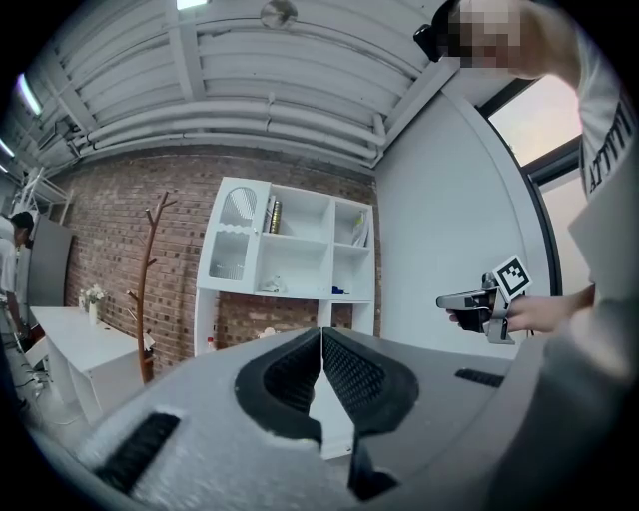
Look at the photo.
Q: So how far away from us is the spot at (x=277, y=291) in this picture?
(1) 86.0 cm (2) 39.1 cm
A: 1
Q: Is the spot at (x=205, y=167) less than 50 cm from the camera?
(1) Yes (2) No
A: 2
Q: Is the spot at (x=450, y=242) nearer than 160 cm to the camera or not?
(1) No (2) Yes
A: 2
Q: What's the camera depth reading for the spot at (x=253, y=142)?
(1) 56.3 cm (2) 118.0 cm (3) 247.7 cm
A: 2
